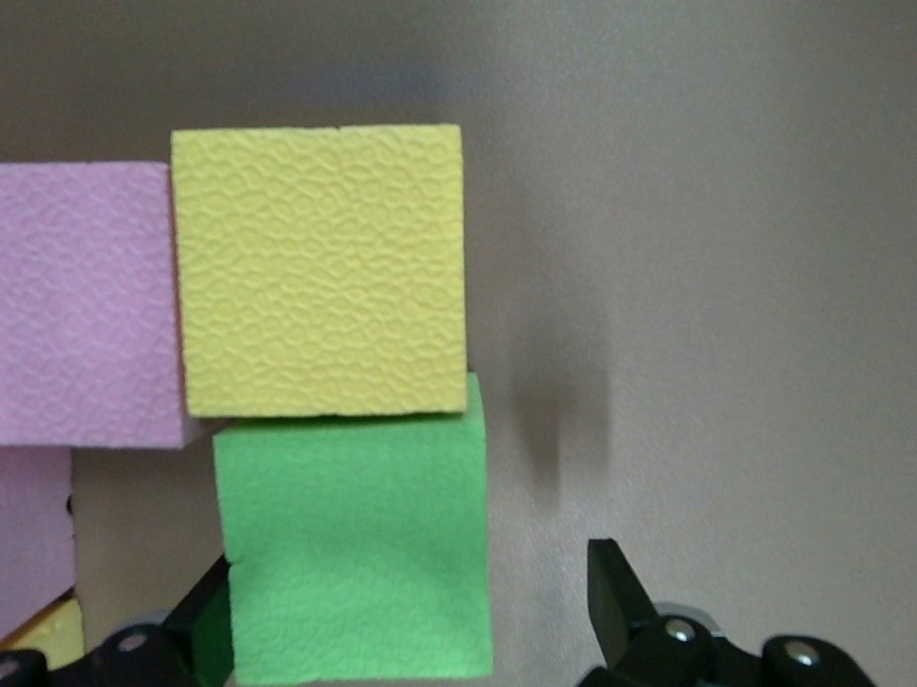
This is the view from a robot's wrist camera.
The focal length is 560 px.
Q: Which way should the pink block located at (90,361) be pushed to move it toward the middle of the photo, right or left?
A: right
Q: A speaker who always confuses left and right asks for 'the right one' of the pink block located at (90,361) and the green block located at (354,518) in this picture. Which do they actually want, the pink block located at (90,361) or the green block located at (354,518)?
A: the pink block
